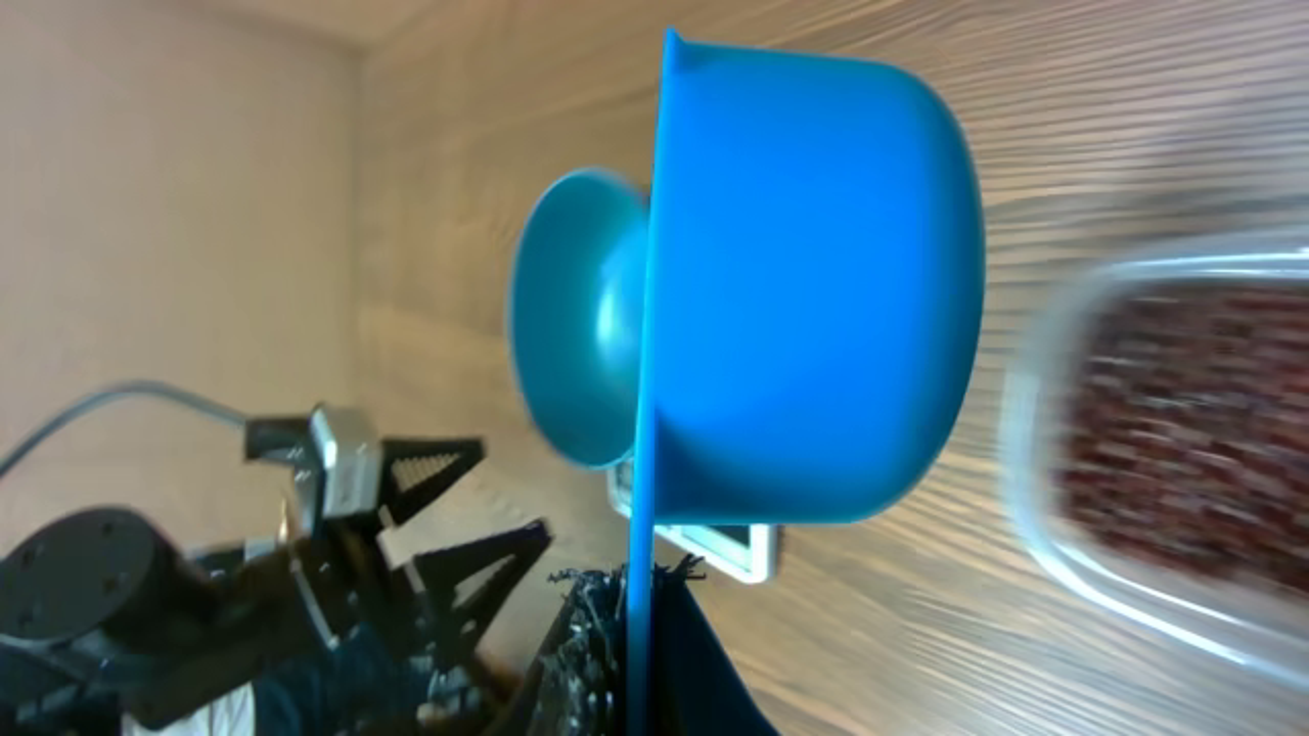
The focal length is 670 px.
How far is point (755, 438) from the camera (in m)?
0.09
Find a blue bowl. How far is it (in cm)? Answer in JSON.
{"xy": [579, 268], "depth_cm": 44.4}
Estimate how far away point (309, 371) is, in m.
1.02
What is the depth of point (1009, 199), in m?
0.29
